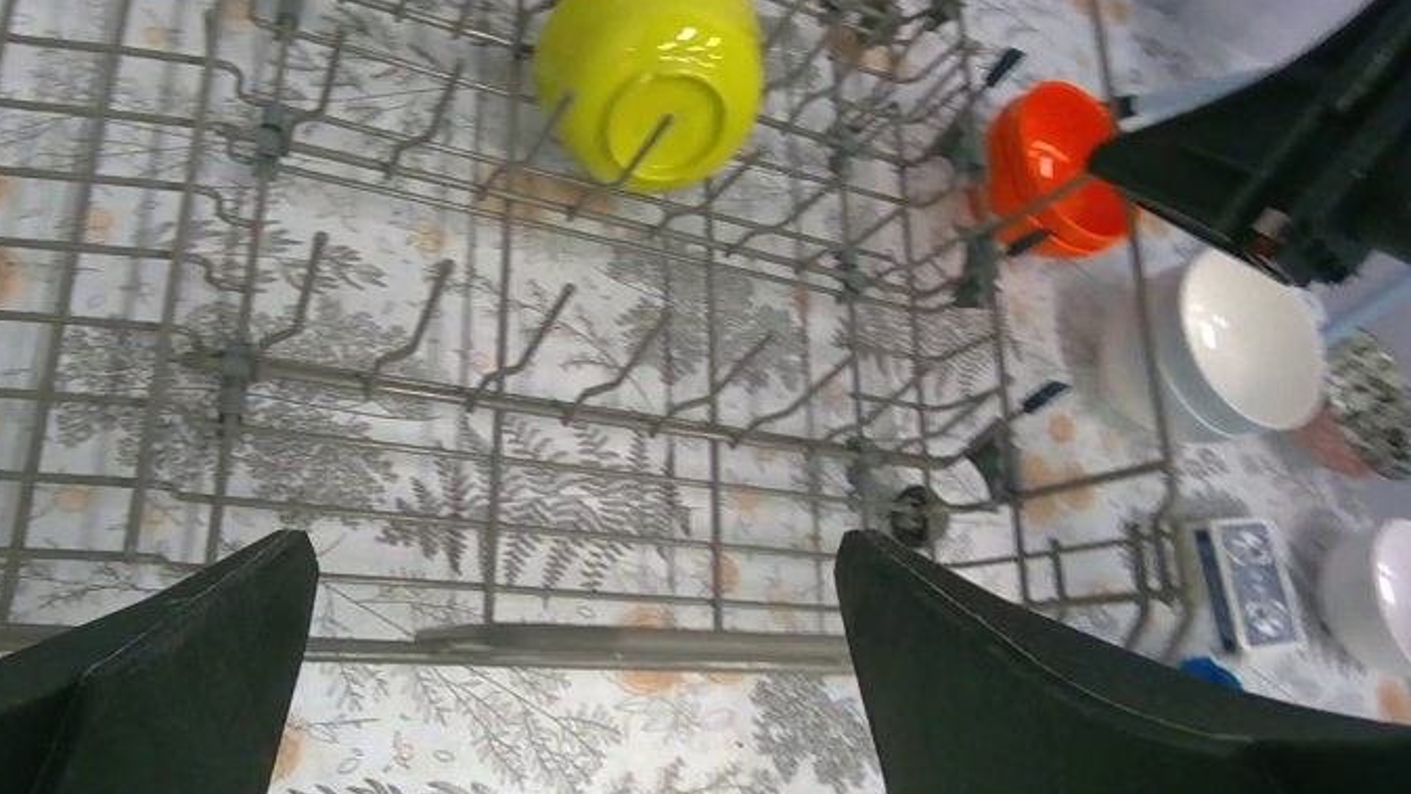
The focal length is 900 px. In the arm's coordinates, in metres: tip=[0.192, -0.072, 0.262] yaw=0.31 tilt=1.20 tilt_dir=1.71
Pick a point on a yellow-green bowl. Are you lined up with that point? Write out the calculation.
Yellow-green bowl: at (647, 47)
Going straight down, the gripper lands at: (341, 632)
Offset right in the image ~ 0.091 m
Offset up in the image ~ 0.240 m
Image right, in the arm's axes = (cos(yaw), sin(yaw)) = (cos(0.31), sin(0.31)) = (0.952, 0.305)
Image up, in the arm's axes = (-sin(yaw), cos(yaw)) = (-0.305, 0.952)
Move = offset right * image right + offset up * image up = 0.091 * (0.952, 0.305) + 0.240 * (-0.305, 0.952) = (0.013, 0.256) m
Goal = tip + move = (0.192, -0.072) + (0.013, 0.256) = (0.205, 0.184) m
Distance to move = sqrt(0.013**2 + 0.256**2) = 0.256 m
Lined up (within 0.02 m)? 0.256 >= 0.02, so no
